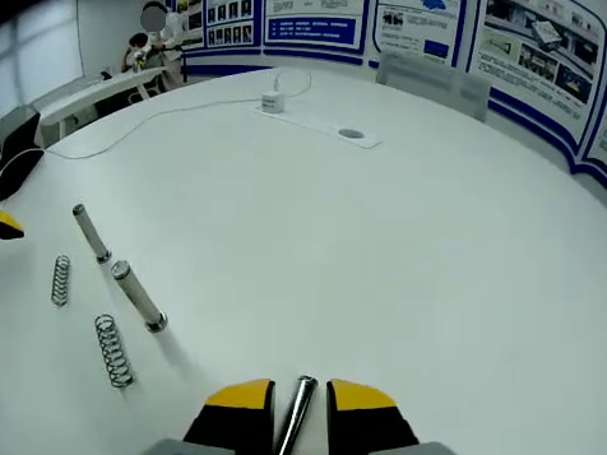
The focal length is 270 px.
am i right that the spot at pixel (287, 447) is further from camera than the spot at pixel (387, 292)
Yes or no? No.
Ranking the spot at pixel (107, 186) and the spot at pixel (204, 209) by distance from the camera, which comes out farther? The spot at pixel (107, 186).
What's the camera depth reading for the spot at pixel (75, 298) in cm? 16.0 centimeters.
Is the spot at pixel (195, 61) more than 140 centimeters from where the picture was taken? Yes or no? Yes.
